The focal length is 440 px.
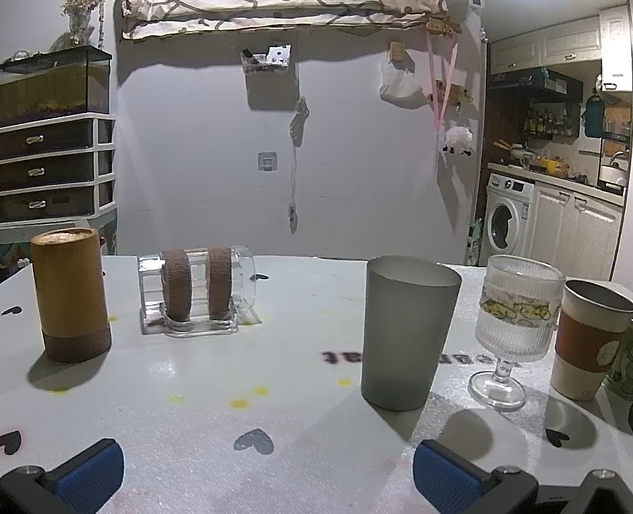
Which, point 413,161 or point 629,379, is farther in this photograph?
point 413,161

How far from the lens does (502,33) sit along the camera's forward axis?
112.82 inches

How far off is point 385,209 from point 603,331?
3.473 feet

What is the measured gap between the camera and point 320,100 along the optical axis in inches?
50.07

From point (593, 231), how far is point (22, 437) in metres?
2.553

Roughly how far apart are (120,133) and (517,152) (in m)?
2.902

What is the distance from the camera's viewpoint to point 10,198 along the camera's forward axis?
101.4 centimetres

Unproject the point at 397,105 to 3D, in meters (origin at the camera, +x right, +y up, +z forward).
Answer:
(0.254, 0.474, 1.292)

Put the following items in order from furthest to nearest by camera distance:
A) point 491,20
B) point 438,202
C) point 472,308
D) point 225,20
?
point 491,20, point 438,202, point 225,20, point 472,308

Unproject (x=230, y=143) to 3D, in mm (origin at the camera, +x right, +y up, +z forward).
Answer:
(-250, 350, 1284)

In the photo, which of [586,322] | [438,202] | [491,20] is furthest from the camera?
[491,20]

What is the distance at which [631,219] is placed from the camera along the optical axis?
1.765 meters

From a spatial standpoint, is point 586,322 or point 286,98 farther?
point 286,98

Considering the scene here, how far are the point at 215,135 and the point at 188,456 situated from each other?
1144 millimetres

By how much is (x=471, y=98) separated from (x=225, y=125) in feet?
2.530

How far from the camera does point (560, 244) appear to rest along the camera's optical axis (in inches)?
94.48

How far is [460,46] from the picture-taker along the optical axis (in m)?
1.240

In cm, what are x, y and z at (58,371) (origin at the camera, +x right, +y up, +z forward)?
(-24.5, -10.1, 35.5)

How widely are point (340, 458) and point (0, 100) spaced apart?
130.5cm

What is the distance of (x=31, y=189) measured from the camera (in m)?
1.018

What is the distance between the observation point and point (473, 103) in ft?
4.260

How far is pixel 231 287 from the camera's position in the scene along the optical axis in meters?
0.483

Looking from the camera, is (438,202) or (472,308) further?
(438,202)
